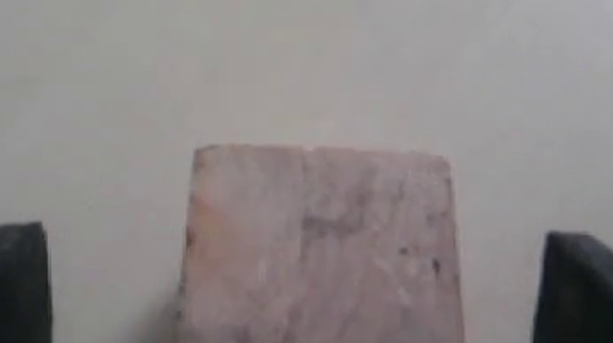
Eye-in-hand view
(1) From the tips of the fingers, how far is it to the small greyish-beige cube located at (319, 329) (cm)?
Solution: 0.5 cm
